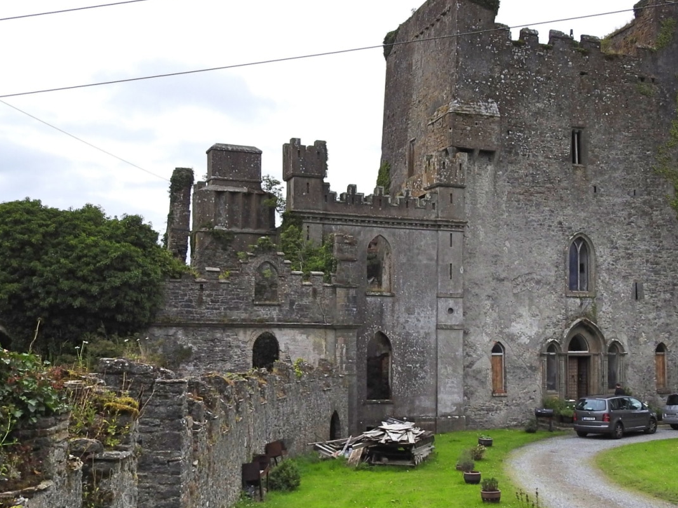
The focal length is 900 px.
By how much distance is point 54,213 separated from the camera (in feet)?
86.3

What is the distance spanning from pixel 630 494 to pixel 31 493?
50.6 ft

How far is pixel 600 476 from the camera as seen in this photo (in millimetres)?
22149

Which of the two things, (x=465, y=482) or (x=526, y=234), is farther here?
(x=526, y=234)

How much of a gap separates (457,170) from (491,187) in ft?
6.39

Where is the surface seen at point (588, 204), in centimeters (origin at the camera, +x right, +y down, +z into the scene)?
(1036, -207, 3734)

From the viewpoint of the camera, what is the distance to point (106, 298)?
25.8 metres

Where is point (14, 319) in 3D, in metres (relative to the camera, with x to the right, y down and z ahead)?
(-9.22, 1.87, 25.67)

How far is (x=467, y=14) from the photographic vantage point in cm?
3586

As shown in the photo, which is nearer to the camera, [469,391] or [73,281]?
[73,281]

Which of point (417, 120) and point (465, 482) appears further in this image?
point (417, 120)

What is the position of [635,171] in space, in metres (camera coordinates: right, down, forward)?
(12.58, -3.50, 38.24)

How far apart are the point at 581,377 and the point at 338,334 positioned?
41.5 ft

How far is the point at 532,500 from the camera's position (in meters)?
18.3

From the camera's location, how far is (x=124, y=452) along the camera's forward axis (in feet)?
33.1

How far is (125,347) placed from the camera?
2583cm

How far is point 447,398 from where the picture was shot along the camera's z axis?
33025 mm

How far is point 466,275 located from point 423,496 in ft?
53.0

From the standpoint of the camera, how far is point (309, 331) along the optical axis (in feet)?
96.7

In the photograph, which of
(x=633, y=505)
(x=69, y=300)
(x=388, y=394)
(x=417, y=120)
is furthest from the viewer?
(x=417, y=120)

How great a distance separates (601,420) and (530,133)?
40.1 ft

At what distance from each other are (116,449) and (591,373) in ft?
97.4

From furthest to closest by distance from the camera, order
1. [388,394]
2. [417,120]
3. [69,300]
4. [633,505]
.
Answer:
[417,120], [388,394], [69,300], [633,505]
